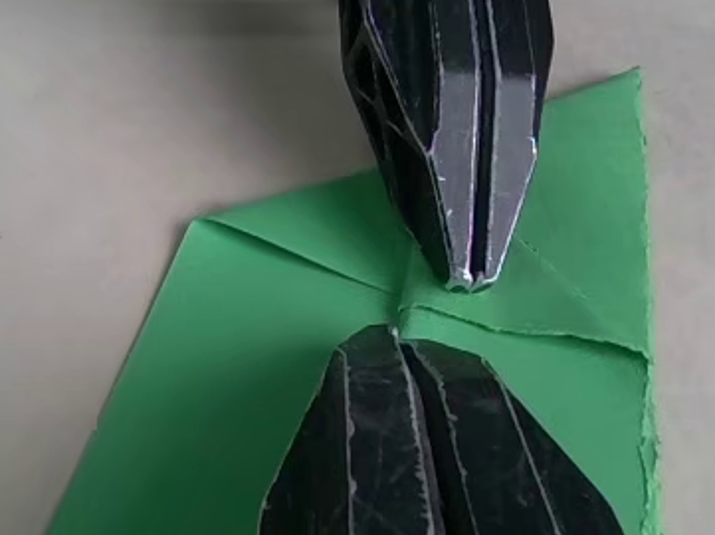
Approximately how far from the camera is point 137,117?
140 mm

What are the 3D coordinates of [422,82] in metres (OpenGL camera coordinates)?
(0.010, 0.028, -0.118)

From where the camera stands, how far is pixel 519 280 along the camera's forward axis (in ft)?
0.424

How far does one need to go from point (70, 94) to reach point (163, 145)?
0.069 ft

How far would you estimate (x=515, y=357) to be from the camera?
119 mm

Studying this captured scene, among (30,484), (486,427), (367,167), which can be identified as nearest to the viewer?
(486,427)

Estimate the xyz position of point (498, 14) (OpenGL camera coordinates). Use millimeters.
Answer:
(22, 39, -120)

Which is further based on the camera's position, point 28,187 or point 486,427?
point 28,187

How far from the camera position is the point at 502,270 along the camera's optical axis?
129 mm

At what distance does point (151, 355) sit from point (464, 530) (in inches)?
2.64

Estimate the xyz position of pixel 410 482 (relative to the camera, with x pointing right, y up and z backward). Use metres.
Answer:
(0.004, -0.018, -0.064)

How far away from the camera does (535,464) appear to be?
6.8cm

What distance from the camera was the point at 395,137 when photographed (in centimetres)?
12.0

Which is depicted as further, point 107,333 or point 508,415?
point 107,333

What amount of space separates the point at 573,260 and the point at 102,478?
8.2cm

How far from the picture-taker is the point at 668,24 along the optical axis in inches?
6.84

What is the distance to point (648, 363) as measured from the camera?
4.77 inches

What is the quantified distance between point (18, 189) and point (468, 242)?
0.247 feet

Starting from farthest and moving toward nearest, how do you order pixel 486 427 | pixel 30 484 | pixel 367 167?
pixel 367 167, pixel 30 484, pixel 486 427

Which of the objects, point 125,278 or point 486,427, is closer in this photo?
point 486,427

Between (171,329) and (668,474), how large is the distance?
0.076 m

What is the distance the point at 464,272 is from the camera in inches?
4.61

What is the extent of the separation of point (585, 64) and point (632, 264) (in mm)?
51
